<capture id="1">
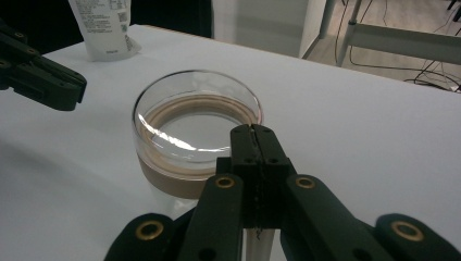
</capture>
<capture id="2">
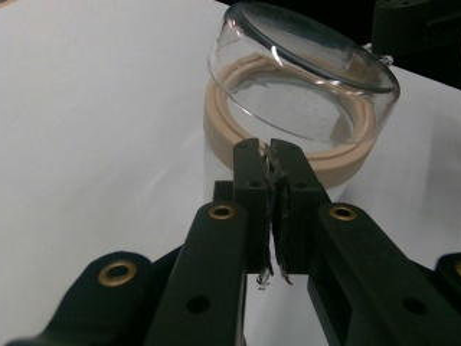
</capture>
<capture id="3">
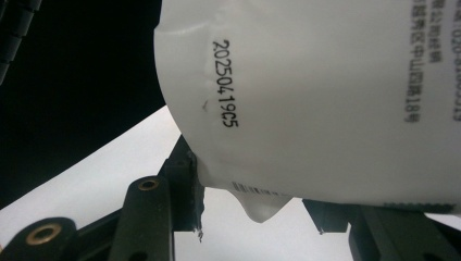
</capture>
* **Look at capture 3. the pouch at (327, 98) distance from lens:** 5.4 cm.
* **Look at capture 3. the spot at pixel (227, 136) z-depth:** 6.7 cm.
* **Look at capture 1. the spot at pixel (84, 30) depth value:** 41.0 cm.
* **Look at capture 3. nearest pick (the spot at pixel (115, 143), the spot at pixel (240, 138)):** The spot at pixel (240, 138).
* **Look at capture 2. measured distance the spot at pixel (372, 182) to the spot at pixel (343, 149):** 12.8 cm.
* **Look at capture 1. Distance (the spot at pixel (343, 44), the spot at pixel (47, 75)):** 169.0 cm.
